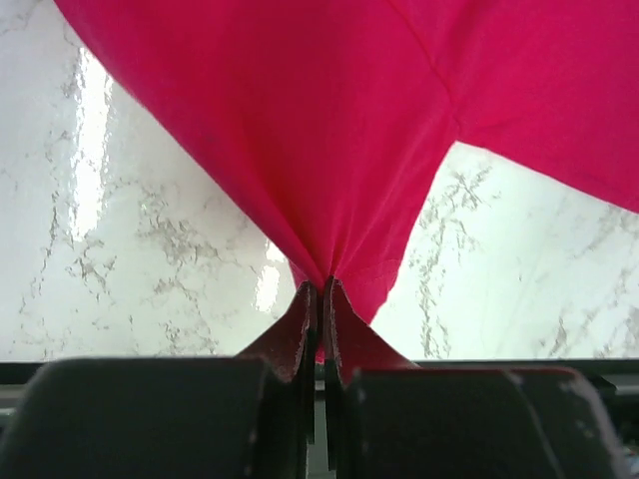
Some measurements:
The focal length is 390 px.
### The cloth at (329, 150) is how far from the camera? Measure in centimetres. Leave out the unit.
20.1

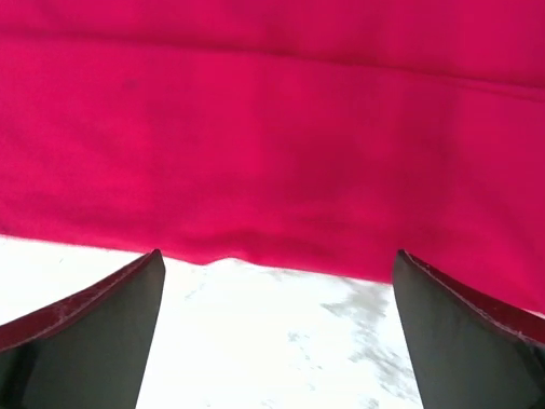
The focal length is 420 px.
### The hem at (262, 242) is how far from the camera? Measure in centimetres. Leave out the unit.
21.6

